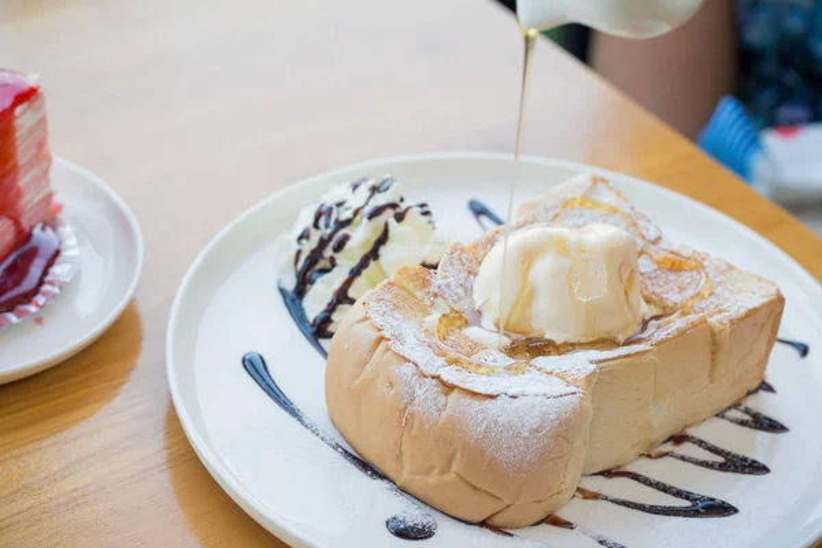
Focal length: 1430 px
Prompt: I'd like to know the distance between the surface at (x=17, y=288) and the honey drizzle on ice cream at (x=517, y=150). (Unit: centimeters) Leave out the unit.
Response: 16.7

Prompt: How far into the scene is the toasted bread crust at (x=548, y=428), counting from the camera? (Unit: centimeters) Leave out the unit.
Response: 39.2

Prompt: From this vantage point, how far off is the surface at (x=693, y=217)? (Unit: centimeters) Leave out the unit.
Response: 52.1

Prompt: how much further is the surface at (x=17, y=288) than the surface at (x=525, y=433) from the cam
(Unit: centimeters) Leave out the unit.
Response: 7.1

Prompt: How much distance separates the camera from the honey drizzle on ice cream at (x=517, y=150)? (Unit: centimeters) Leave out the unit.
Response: 44.5

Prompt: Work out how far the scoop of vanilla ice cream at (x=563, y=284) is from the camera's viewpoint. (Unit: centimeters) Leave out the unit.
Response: 42.6

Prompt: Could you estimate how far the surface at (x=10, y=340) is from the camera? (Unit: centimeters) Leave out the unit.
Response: 44.9

